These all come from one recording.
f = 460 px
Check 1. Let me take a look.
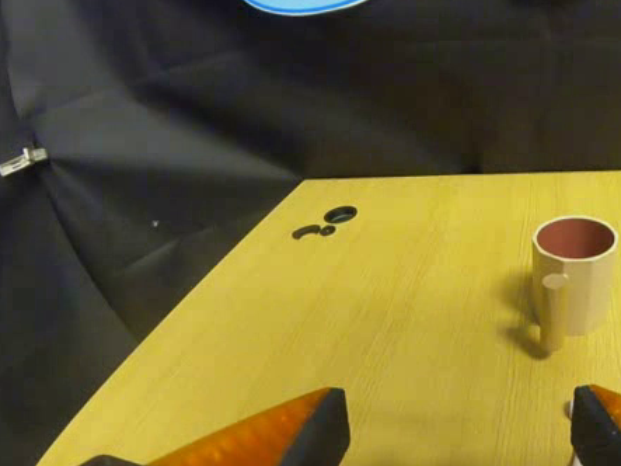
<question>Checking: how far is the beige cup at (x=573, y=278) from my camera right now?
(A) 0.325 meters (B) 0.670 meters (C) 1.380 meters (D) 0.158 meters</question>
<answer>A</answer>
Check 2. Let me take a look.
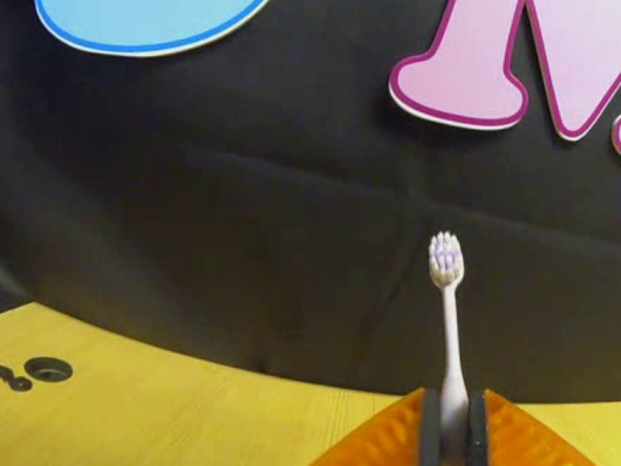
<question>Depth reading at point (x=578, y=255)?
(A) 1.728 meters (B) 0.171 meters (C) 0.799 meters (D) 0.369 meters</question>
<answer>D</answer>
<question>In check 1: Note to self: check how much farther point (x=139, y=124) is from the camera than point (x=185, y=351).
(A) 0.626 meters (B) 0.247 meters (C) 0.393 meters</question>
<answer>B</answer>
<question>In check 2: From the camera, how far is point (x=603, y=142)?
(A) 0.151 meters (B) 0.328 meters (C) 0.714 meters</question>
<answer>B</answer>
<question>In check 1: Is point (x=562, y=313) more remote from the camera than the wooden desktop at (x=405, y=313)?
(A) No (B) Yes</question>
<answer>A</answer>
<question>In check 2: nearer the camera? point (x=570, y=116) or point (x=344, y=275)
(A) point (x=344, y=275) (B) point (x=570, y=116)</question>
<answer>B</answer>
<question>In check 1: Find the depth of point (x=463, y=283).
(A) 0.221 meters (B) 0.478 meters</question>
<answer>B</answer>
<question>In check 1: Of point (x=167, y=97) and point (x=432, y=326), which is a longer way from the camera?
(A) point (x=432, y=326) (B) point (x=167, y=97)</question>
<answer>B</answer>
